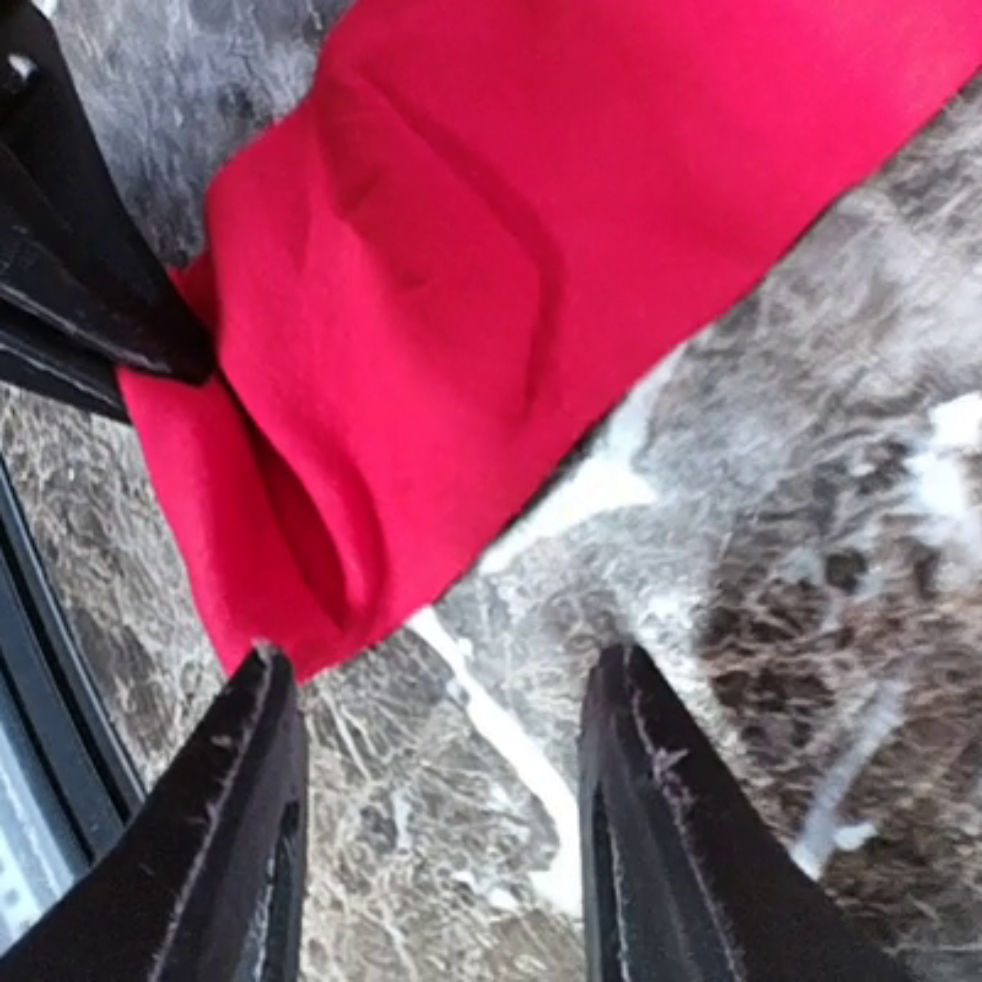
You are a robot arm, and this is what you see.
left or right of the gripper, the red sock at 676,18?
right
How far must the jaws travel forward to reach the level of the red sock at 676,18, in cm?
6.2 cm
